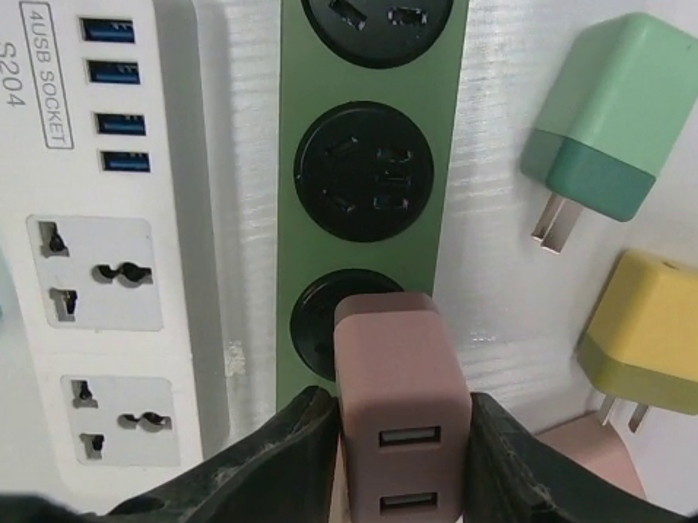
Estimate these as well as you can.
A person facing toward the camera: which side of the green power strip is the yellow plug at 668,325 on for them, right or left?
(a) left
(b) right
(a)
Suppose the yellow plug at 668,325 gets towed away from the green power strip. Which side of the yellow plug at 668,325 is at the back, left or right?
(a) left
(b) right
(a)
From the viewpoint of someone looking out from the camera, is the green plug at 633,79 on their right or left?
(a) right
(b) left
(a)
